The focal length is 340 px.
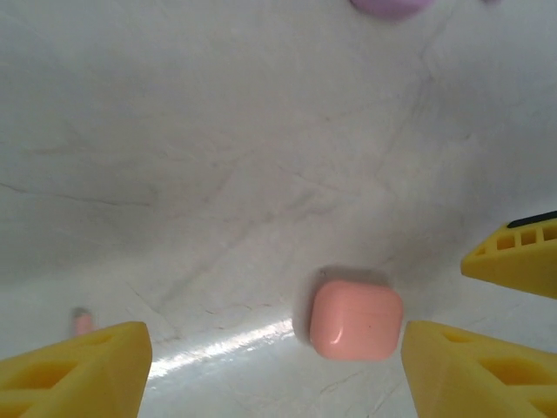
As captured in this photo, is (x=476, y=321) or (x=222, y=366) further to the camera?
(x=476, y=321)

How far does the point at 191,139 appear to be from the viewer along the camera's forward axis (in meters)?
0.17

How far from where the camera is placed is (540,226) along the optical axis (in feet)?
0.63

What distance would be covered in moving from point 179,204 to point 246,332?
77mm

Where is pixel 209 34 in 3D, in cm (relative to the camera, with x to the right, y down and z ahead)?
(-3.3, -9.0, 17.5)

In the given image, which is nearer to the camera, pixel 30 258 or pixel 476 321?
pixel 30 258

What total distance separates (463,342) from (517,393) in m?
0.02

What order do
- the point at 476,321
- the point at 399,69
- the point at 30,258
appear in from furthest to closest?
1. the point at 476,321
2. the point at 399,69
3. the point at 30,258

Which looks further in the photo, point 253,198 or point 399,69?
point 399,69

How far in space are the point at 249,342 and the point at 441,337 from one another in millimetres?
123

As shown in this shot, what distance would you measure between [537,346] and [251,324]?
0.27 meters

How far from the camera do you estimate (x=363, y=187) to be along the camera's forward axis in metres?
0.21

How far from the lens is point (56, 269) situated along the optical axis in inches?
5.81

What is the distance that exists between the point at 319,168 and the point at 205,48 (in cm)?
9.0

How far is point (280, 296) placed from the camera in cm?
19.2

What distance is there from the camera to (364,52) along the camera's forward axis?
216 mm

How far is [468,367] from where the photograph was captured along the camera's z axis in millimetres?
69

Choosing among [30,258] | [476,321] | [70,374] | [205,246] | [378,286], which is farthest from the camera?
[476,321]

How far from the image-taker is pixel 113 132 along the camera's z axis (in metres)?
0.16

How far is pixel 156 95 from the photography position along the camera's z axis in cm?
16.4

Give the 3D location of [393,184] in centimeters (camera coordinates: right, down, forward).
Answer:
(7.9, -1.7, 22.6)

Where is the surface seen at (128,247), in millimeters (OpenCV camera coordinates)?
(-68, 18, 159)
